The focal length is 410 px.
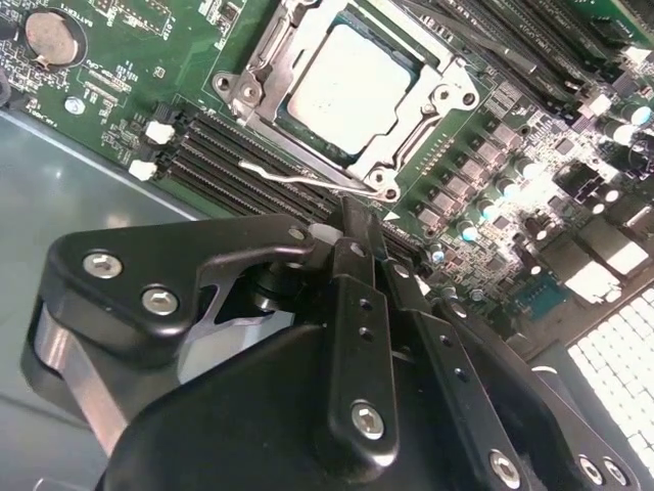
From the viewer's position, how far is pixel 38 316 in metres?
0.072

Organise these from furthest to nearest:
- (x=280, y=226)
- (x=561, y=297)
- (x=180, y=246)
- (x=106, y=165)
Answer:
(x=561, y=297) > (x=106, y=165) > (x=280, y=226) > (x=180, y=246)

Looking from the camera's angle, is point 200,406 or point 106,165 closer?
point 200,406

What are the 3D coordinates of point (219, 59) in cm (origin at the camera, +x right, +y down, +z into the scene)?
(-4.6, -8.0, 17.5)

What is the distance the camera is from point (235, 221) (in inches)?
4.04

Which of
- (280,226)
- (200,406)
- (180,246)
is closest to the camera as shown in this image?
(200,406)

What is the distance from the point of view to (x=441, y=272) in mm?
231

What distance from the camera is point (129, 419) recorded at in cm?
6.1

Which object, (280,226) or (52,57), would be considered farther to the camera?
(52,57)

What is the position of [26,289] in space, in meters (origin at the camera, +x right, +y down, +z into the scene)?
(-0.188, 0.029, 0.251)

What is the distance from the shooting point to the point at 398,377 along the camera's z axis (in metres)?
0.086

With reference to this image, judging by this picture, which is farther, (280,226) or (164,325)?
(280,226)

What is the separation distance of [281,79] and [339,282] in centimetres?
11.2

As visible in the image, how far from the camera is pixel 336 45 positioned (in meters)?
0.165

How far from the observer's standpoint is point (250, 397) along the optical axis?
6.6 cm

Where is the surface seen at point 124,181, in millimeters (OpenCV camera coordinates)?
(-98, -30, 196)

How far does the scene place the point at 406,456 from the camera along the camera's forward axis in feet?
0.221

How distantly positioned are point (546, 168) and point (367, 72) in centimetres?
10.3

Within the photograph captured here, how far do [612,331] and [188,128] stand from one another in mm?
223

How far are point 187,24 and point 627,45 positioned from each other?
178 mm

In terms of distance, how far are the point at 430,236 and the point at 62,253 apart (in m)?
0.183

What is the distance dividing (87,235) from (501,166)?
184 mm

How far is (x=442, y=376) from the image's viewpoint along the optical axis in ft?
0.262
